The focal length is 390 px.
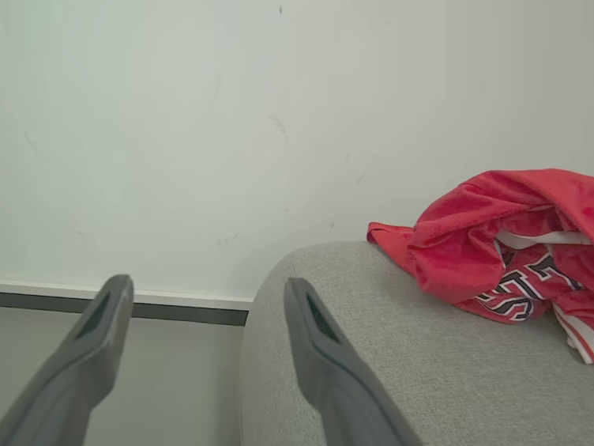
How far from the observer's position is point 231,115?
0.65 meters

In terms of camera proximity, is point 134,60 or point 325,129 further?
point 325,129

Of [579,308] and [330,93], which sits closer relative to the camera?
[579,308]

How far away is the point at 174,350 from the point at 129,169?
365 millimetres

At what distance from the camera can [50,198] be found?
0.65 metres

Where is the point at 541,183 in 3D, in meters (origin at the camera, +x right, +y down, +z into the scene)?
(0.173, -0.027, 0.318)

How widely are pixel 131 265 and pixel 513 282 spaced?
0.64m

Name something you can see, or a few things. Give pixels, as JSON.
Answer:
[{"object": "seat", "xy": [419, 422]}]

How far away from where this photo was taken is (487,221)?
1.112 feet

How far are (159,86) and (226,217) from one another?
255 millimetres

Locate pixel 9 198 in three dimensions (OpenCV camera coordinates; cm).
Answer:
(-53.6, -5.2, 63.6)

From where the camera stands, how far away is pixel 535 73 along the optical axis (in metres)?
0.71

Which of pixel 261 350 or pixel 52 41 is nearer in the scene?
pixel 261 350

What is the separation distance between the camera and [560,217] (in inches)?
12.41

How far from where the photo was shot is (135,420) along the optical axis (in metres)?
0.56

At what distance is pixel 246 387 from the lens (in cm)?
45.9

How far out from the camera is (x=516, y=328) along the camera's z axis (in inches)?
13.94

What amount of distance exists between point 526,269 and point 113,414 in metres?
0.60
